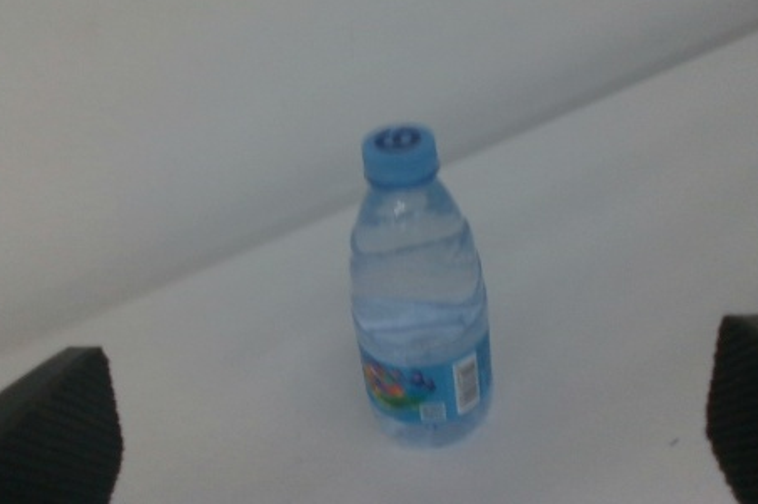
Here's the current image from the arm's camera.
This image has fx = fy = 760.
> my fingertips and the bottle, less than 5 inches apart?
No.
